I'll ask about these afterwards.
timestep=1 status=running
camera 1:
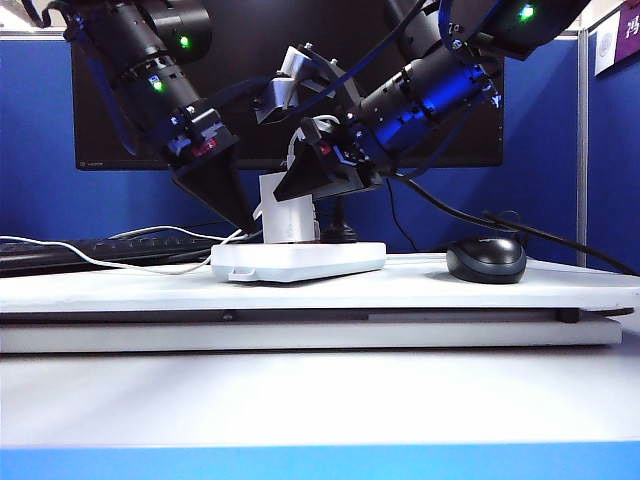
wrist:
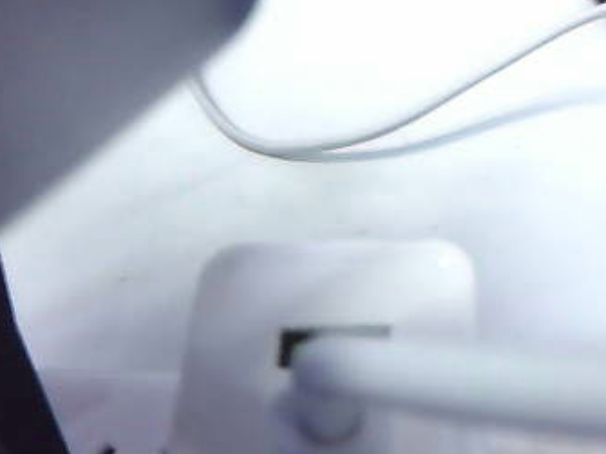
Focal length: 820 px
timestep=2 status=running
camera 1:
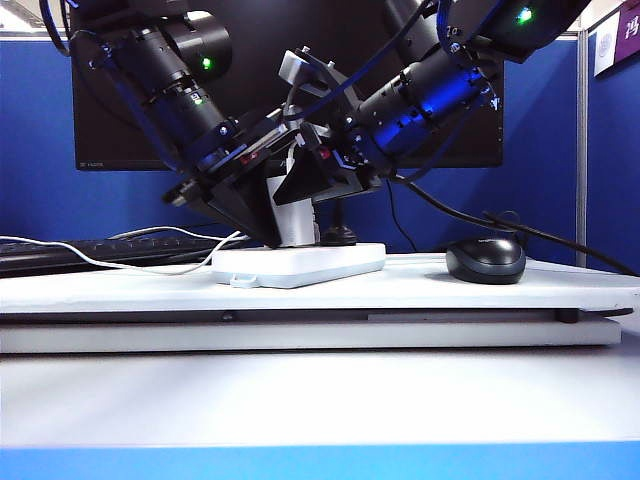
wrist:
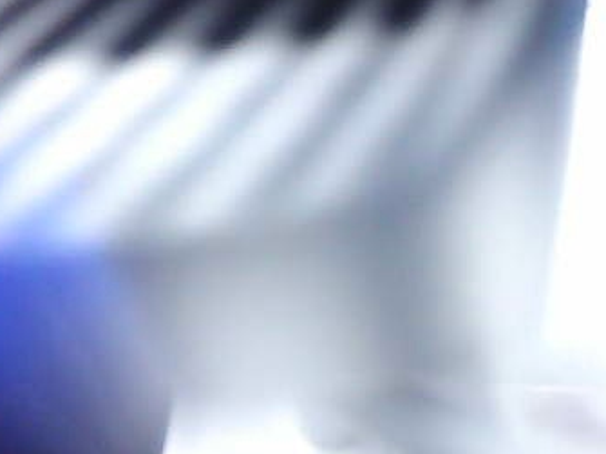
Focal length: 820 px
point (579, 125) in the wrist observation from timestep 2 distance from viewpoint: 22.0 centimetres
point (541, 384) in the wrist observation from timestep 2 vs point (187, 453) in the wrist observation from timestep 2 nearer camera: Point (187, 453) in the wrist observation from timestep 2
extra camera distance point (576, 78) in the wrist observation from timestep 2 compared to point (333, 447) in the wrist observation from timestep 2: 14.7 centimetres
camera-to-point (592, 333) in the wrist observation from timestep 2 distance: 18.8 centimetres
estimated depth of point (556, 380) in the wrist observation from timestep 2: 18.3 centimetres
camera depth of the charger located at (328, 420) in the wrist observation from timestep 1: 7.8 centimetres
